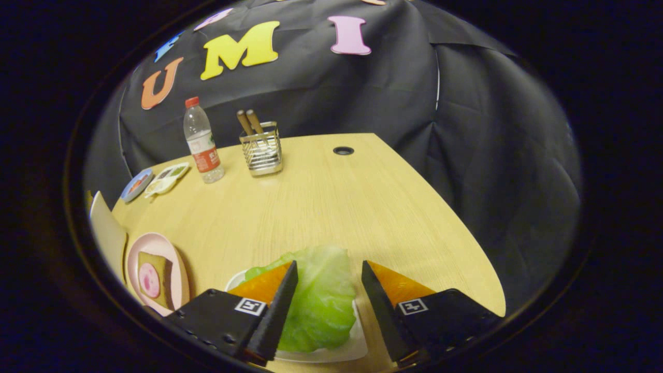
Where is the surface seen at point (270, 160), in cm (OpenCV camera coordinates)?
(-14.3, -7.3, 33.9)

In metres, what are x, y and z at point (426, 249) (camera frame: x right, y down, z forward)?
(0.127, 0.096, 0.195)

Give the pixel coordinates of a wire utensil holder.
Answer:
(261, 150)

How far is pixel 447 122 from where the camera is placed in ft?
1.798

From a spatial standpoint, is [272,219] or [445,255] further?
[272,219]

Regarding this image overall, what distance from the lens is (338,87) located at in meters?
0.570

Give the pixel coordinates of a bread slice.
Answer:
(162, 272)

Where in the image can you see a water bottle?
[202, 142]

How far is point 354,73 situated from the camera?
0.530m

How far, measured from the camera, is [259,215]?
255 mm

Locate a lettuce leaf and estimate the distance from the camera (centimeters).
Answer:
[318,298], 12.7 centimeters

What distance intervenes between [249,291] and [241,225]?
0.598 ft

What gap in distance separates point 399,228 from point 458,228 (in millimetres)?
114

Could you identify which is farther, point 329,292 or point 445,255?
point 445,255

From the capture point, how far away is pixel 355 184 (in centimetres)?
32.9

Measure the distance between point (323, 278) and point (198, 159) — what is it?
1.229ft

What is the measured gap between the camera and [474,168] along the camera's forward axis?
18.90 inches

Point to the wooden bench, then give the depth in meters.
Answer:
[331,207], 0.273 meters

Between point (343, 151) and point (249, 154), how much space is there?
25.4cm

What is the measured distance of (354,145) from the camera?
0.500 metres

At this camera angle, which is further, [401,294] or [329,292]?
[329,292]

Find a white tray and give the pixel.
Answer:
[357, 347]

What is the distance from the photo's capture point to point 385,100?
63.0cm
